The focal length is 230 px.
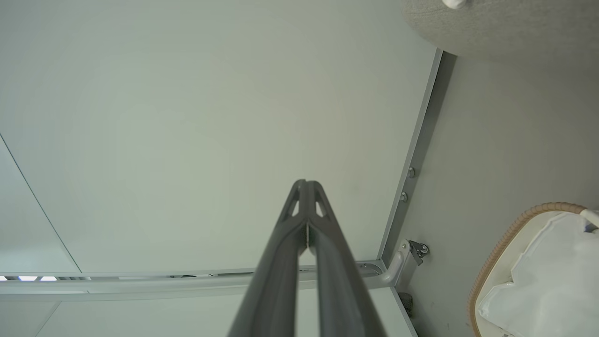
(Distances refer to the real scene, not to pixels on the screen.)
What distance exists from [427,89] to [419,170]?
0.915 feet

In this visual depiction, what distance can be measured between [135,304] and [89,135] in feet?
1.794

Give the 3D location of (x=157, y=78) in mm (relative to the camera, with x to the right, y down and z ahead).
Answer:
(-352, -223, 560)

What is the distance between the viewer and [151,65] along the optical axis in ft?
1.790

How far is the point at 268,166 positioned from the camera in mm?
703

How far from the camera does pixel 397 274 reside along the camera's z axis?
0.779 meters

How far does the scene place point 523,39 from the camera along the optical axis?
177 millimetres

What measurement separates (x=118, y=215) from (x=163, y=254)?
213 millimetres

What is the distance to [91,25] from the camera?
1.613 ft

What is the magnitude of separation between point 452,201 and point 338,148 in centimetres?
35.2

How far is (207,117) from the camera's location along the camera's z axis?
616 millimetres

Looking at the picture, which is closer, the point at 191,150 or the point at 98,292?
the point at 191,150

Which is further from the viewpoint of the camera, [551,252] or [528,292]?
[528,292]

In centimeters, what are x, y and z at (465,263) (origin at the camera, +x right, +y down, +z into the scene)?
(43.5, 24.9, 58.3)

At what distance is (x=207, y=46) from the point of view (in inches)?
21.23

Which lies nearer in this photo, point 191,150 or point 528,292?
point 528,292

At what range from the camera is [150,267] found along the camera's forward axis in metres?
0.853
